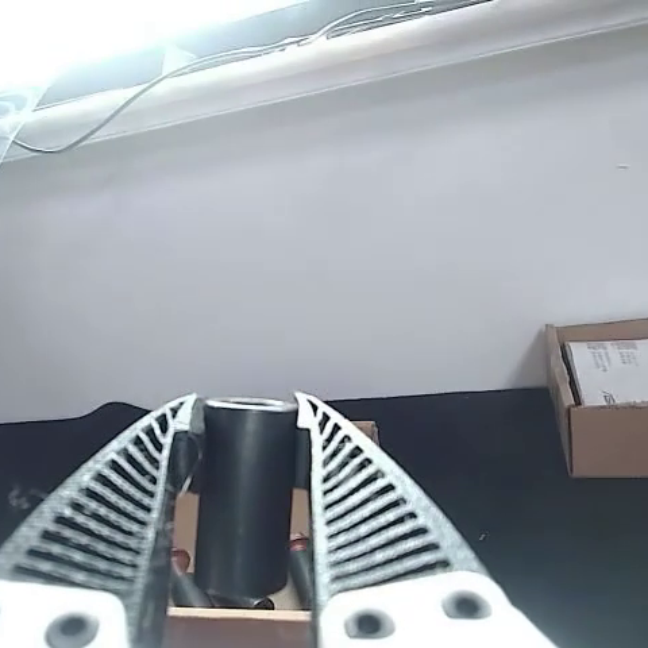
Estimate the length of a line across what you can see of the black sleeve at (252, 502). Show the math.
Physical size ≈ 1.9 cm
Edges: (199, 498), (291, 505)
Apparent size = √((291 - 199)² + (505 - 498)²) = 92 px
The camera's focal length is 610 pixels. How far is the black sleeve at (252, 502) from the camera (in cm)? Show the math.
Distance from the camera = focal length · physical size / apparent size = 610 · 1.9 / 92 = 12.6 cm
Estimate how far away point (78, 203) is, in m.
0.53
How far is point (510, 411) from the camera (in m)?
0.46
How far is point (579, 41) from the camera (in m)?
0.39
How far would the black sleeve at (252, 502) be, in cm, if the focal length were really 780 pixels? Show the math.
Distance from the camera = focal length · physical size / apparent size = 780 · 1.9 / 92 = 16.1 cm
